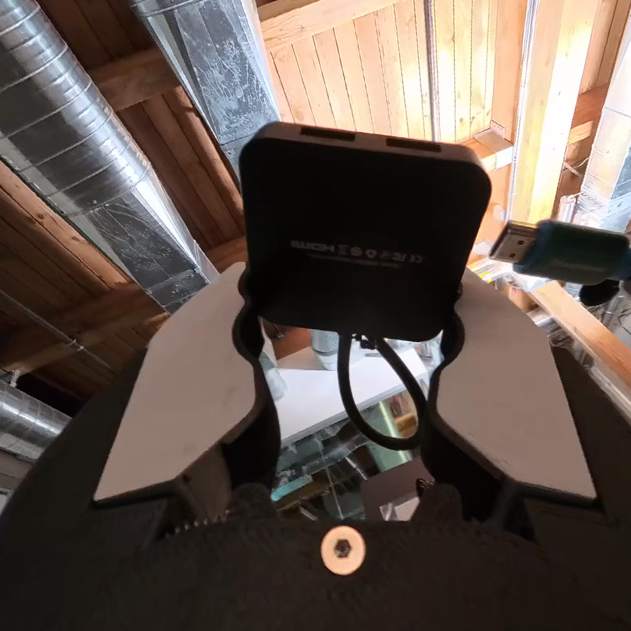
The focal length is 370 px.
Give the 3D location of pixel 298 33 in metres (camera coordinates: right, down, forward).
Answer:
(-0.074, -1.411, 1.765)

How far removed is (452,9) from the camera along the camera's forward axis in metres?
2.081

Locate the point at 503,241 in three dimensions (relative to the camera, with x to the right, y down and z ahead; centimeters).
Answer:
(5.7, -2.3, 10.5)

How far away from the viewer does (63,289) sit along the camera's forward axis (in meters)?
2.816

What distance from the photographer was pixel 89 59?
191.6 centimetres

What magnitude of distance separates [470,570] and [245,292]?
0.276ft

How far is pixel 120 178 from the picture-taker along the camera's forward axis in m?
1.667

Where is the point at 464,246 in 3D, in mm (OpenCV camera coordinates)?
(41, -19, 95)

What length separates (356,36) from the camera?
2.080 meters

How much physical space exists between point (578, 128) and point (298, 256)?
3.397 meters

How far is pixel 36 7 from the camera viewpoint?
1313mm

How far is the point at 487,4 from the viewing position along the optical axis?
2.099 m

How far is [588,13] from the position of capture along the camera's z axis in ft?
5.731

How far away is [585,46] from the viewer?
187.1 cm

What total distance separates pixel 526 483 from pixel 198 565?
0.165ft
